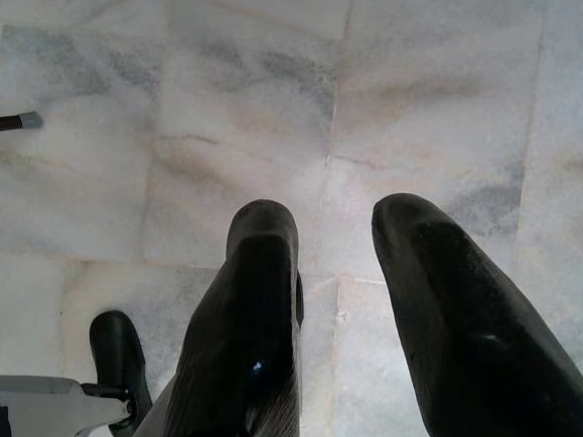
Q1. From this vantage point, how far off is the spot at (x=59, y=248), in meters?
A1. ~0.608m

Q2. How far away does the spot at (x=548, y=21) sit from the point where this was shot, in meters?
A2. ~0.646m

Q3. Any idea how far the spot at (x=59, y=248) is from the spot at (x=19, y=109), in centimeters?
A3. ~22.1cm

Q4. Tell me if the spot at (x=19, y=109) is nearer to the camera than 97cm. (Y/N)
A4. Y

